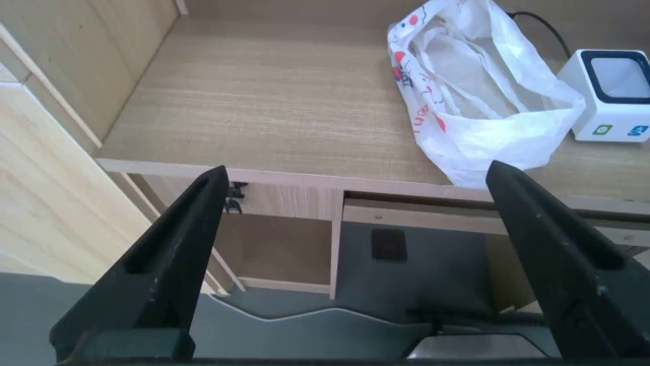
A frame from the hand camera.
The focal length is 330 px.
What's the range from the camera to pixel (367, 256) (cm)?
109.0 centimeters
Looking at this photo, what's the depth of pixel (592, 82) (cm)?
42.2 centimeters
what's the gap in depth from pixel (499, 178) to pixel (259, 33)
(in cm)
44.2 centimeters
